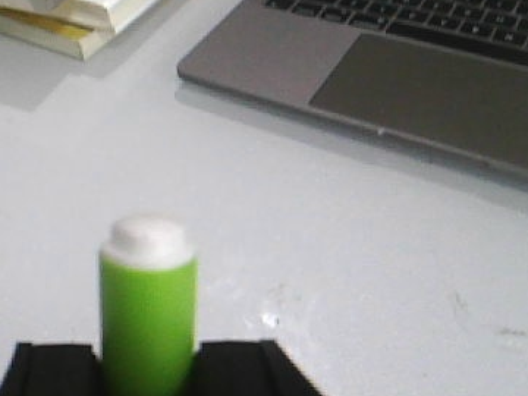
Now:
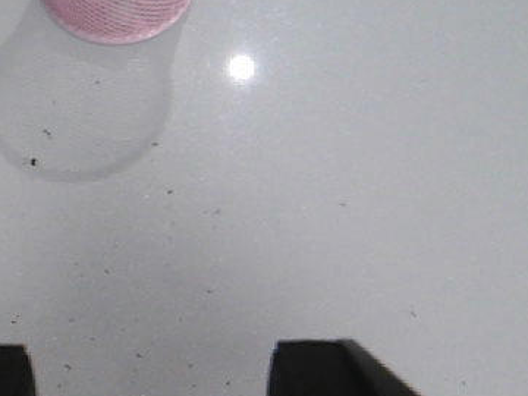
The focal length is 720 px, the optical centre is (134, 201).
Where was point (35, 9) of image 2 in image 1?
out of view
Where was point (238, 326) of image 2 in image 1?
out of view
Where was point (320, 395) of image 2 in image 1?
on the gripper
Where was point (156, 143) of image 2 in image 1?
out of view
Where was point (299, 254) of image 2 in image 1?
out of view
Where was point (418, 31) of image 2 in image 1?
out of view
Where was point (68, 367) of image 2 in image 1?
out of view
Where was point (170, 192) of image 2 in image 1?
out of view
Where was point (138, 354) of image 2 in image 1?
out of view
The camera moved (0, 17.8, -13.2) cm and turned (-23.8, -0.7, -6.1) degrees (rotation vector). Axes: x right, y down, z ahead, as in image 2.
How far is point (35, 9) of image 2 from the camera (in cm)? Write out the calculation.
In image 1: out of view, so can't triangulate
Depth by eye: about 37.2 cm
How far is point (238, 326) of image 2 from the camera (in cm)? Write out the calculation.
In image 1: out of view, so can't triangulate
Depth by eye: about 31.1 cm
